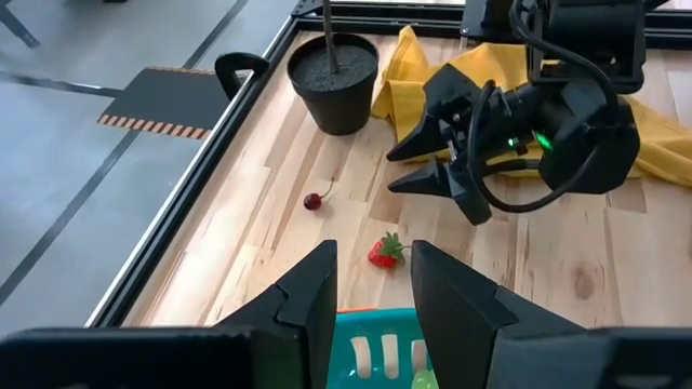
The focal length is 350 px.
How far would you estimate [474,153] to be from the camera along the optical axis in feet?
1.01

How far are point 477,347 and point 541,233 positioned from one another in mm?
378

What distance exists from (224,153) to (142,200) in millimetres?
1318

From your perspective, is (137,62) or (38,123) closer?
(38,123)

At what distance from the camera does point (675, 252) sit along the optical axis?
0.36m

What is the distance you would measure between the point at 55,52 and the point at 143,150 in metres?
1.49

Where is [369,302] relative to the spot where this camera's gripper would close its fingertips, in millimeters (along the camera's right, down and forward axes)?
(12, 92, 264)

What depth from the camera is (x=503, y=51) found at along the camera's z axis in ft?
1.75

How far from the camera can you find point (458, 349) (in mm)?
73

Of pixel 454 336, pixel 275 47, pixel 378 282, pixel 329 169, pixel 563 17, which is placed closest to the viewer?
pixel 454 336

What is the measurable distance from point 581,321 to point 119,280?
50.0cm

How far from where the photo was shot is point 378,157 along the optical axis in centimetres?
48.2

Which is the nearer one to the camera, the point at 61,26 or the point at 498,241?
the point at 498,241

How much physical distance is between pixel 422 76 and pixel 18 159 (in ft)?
7.67

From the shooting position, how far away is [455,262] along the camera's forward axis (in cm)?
8.9

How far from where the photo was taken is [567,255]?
0.37 metres

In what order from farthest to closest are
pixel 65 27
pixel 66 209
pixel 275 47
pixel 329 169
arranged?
1. pixel 65 27
2. pixel 66 209
3. pixel 275 47
4. pixel 329 169

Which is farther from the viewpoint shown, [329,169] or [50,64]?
[50,64]

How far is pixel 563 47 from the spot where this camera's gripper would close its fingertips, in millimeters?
274

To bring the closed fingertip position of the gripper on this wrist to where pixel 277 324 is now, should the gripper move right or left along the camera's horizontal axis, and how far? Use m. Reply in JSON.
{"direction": "left", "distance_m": 0.022}

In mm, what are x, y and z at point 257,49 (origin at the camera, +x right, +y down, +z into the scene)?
(-560, -922, 2164)

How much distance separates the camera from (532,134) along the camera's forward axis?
1.076ft

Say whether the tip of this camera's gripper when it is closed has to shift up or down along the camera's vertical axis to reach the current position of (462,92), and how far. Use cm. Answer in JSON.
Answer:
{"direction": "up", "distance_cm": 11.2}

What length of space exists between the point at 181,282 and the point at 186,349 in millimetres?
429

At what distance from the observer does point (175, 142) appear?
1.78 m

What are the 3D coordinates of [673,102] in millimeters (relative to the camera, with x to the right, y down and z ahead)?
(439, -129, 469)

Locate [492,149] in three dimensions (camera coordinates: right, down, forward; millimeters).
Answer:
(141, -47, 341)
